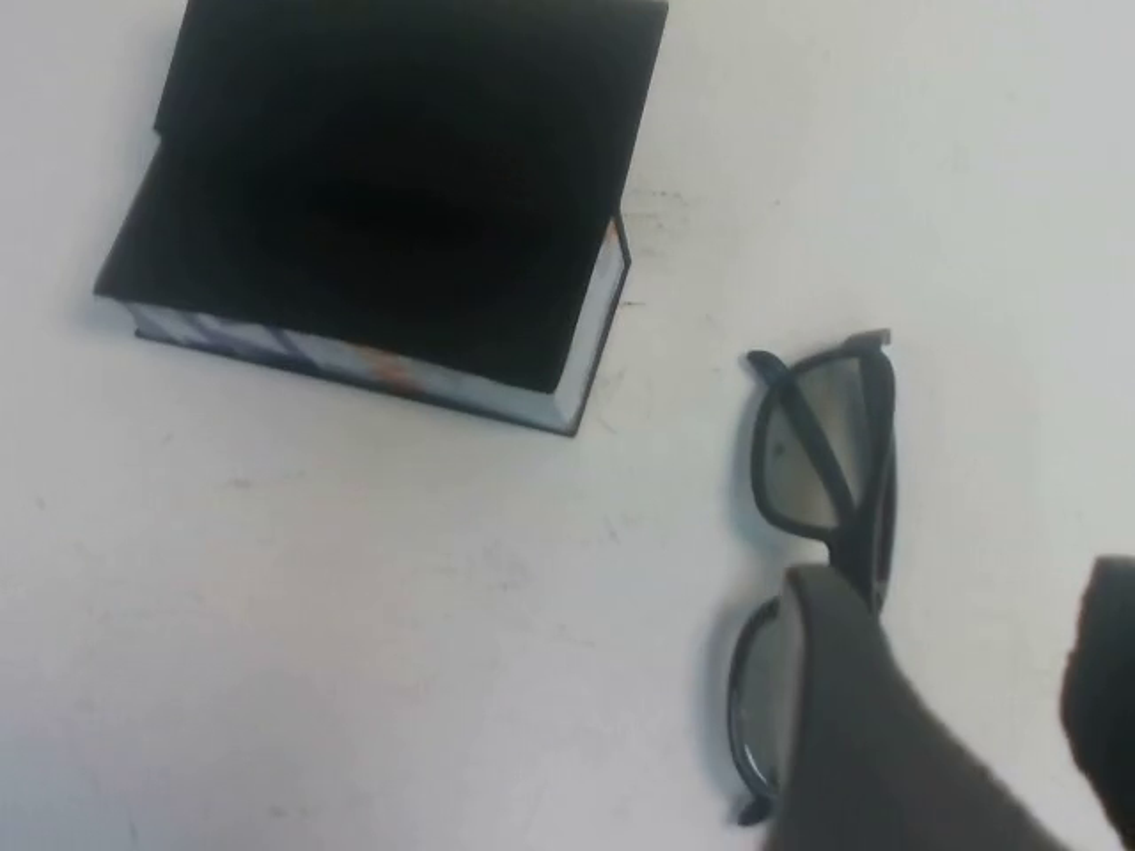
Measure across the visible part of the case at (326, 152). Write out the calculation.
Actual size ≈ 16.1 cm
Edge pixels: (158, 113), (621, 220)
Size in the image = √((621 − 158)² + (220 − 113)²) = 475 px
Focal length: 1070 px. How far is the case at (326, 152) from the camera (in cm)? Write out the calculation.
Depth = focal length × actual size / size in the image = 1070 × 16.1 / 475 = 36.3 cm
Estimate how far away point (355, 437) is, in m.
0.374
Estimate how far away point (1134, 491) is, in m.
0.316
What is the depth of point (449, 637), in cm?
34.3
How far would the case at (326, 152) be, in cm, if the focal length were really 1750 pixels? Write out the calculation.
Depth = focal length × actual size / size in the image = 1750 × 16.1 / 475 = 59.3 cm
